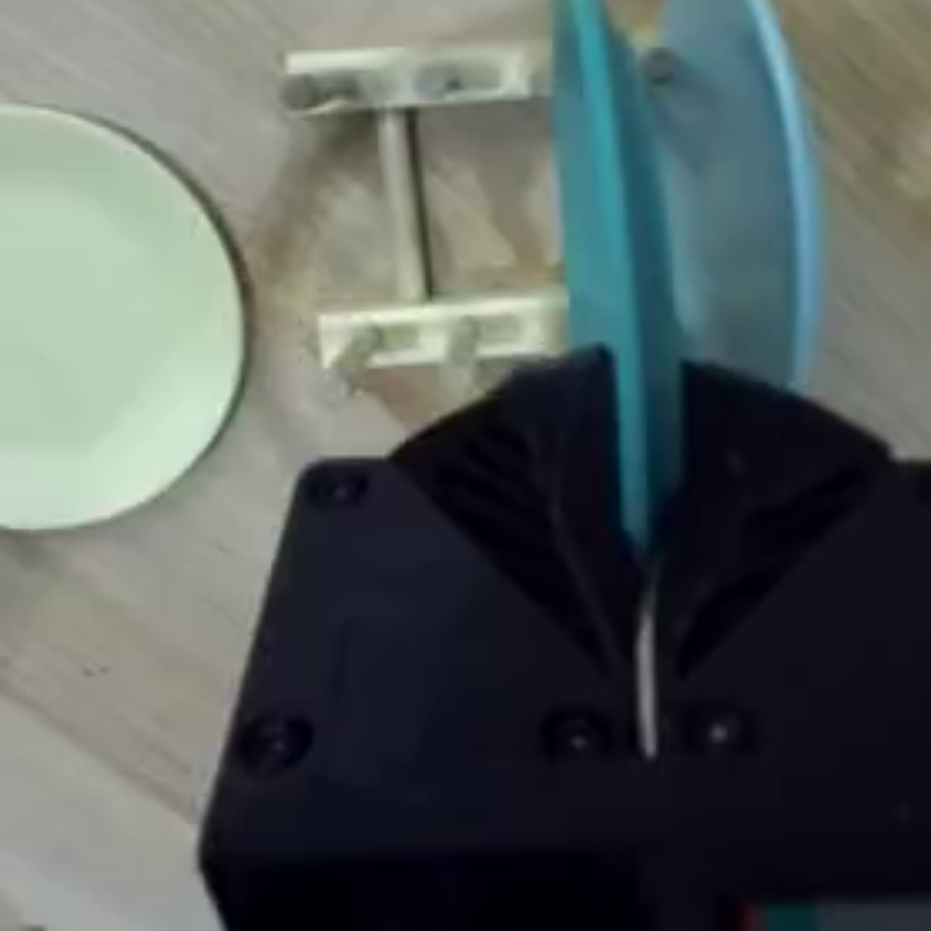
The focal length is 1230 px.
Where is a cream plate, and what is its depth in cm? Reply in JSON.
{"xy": [21, 339], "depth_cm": 33.0}
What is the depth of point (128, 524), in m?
0.35
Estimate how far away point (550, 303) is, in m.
0.33
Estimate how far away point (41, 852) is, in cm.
36.2
